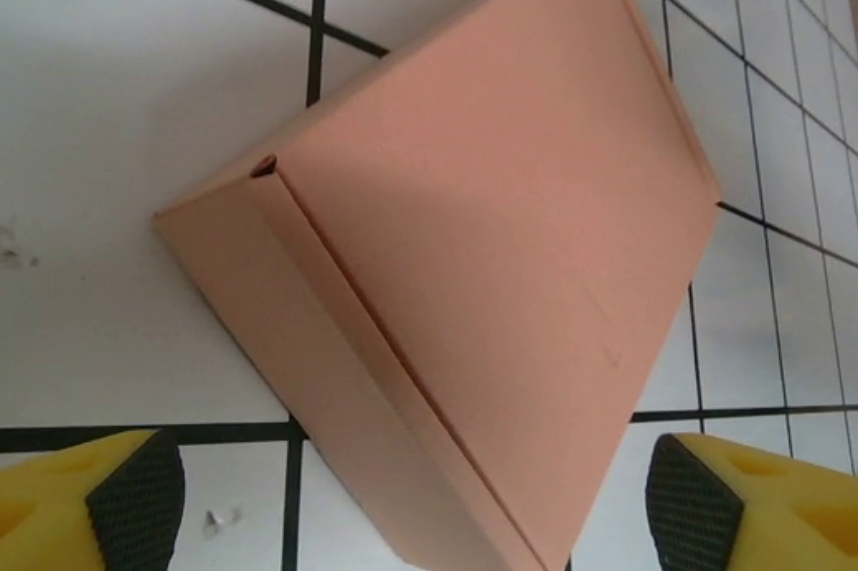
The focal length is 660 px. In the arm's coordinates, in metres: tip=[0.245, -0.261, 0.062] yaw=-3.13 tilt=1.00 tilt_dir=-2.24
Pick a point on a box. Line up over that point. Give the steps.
Box: pixel (451, 261)
Spot straight below the gripper: (225, 441)
Offset right in the image ~ 0.022 m
Offset up in the image ~ 0.035 m
Image right, in the arm's axes = (cos(yaw), sin(yaw)) = (cos(-3.13), sin(-3.13)) = (-1.000, -0.012)
Image up, in the arm's axes = (-sin(yaw), cos(yaw)) = (0.012, -1.000)
Move = offset right * image right + offset up * image up = 0.022 * (-1.000, -0.012) + 0.035 * (0.012, -1.000) = (-0.022, -0.035) m
New position = tip + move = (0.245, -0.261) + (-0.022, -0.035) = (0.223, -0.296) m
Distance to move = sqrt((-0.022)**2 + (-0.035)**2) = 0.041 m
Lined up before the move (within 0.02 m)? 0.041 >= 0.02, so no
